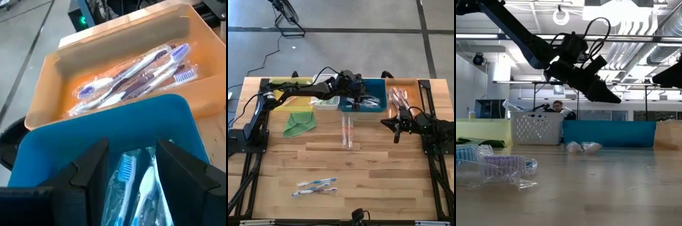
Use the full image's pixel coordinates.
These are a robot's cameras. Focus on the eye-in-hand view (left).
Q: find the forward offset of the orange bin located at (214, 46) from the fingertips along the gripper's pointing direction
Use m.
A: 0.159
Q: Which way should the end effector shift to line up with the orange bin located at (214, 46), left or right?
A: right
